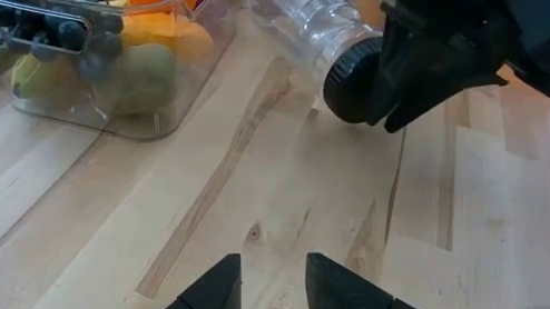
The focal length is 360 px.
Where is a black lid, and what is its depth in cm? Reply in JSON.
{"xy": [353, 71], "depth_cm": 26.1}
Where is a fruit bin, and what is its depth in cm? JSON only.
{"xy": [102, 65], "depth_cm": 24.5}
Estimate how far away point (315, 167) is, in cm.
28.3
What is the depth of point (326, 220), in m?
0.250
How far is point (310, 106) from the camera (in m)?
0.334
